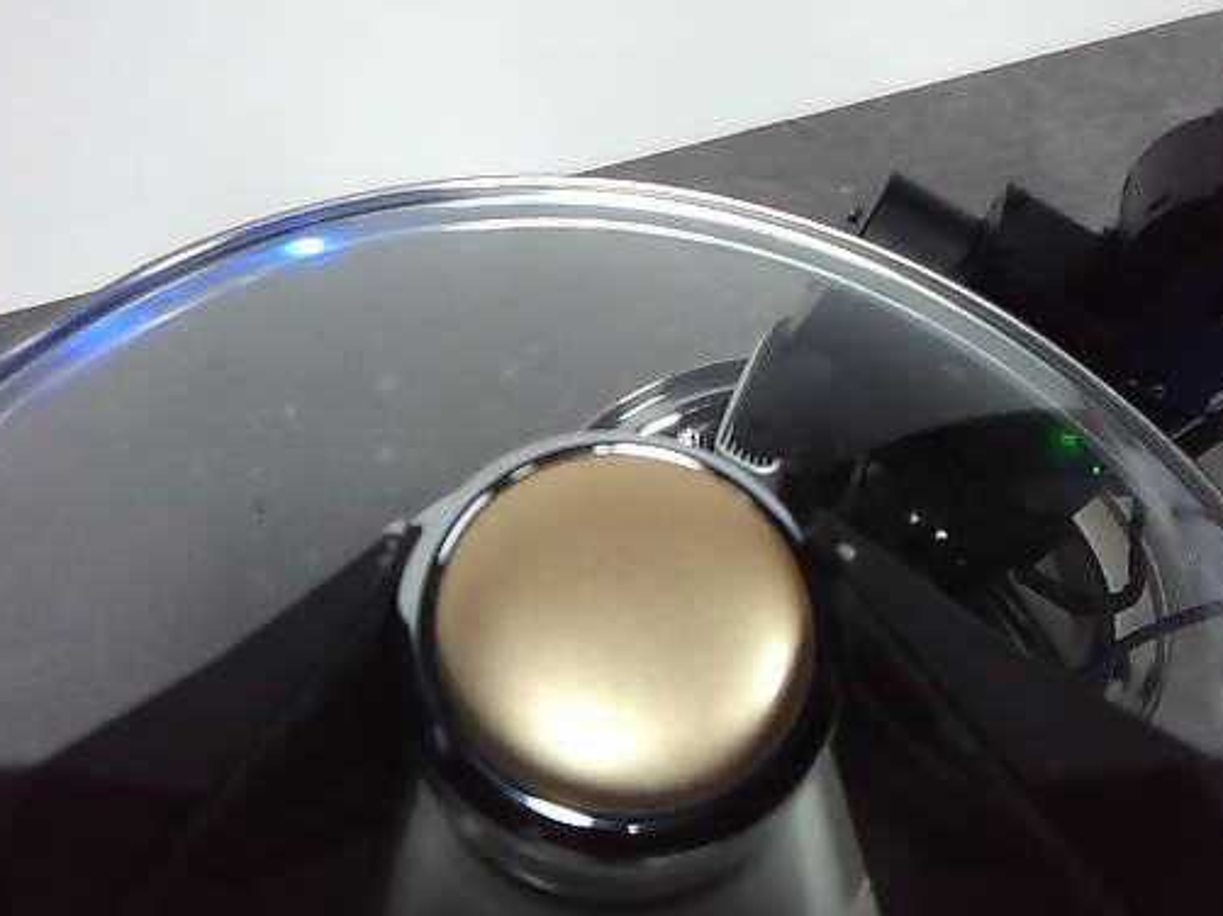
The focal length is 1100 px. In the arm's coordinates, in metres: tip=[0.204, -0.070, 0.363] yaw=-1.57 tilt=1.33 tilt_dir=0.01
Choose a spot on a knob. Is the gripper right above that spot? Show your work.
Knob: pixel (620, 632)
Spot straight below the gripper: (614, 556)
Error right in the image ≈ 0.002 m
Error up in the image ≈ -0.026 m
Image right, in the arm's axes = (cos(yaw), sin(yaw)) = (cos(-1.57), sin(-1.57)) = (0.001, -1.000)
Image up, in the arm's axes = (-sin(yaw), cos(yaw)) = (1.000, 0.001)
Move = error right · image right + error up · image up = 0.002 · (0.001, -1.000) + (-0.026) · (1.000, 0.001) = (-0.026, -0.002) m
Goal = tip + move = (0.204, -0.070) + (-0.026, -0.002) = (0.178, -0.072) m
Length of the move = √((-0.026)² + (-0.002)²) = 0.026 m
Lined up (within 0.02 m)? 0.026 ≥ 0.02, so no
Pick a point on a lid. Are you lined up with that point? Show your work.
Lid: pixel (259, 408)
Spot straight below the gripper: (614, 556)
Error right in the image ≈ -0.063 m
Error up in the image ≈ 0.057 m
Image right, in the arm's axes = (cos(yaw), sin(yaw)) = (cos(-1.57), sin(-1.57)) = (0.001, -1.000)
Image up, in the arm's axes = (-sin(yaw), cos(yaw)) = (1.000, 0.001)
Move = error right · image right + error up · image up = -0.063 · (0.001, -1.000) + 0.057 · (1.000, 0.001) = (0.057, 0.063) m
Goal = tip + move = (0.204, -0.070) + (0.057, 0.063) = (0.261, -0.007) m
Length of the move = √(0.057² + 0.063²) = 0.085 m
Lined up (within 0.02 m)? 0.085 ≥ 0.02, so no
